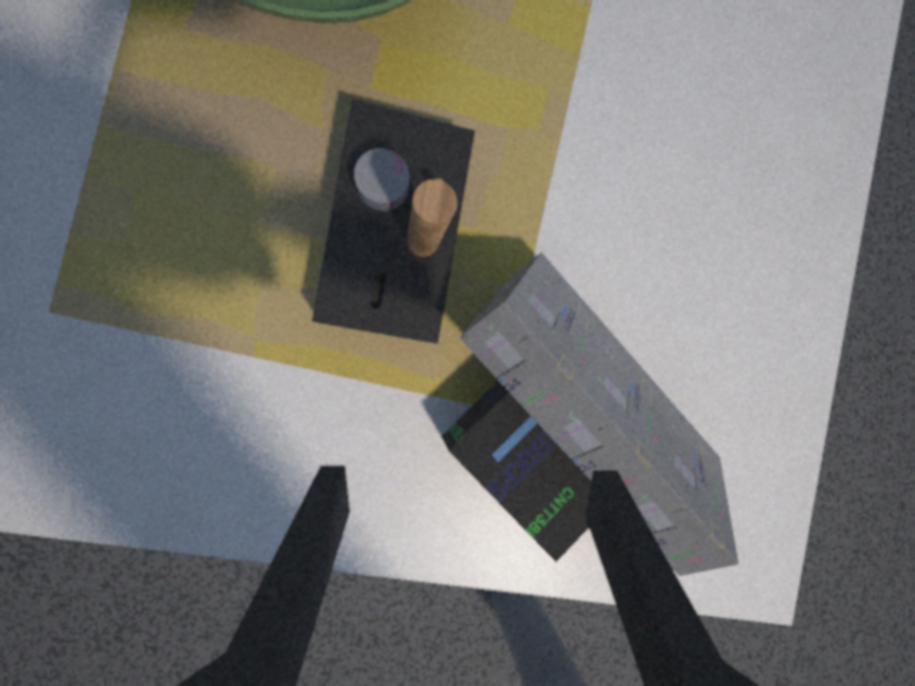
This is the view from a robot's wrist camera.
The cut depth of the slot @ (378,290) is 0.006 metres.
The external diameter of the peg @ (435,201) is 0.017 metres.
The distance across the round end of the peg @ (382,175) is 0.028 metres.
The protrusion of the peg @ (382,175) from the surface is 0.013 metres.
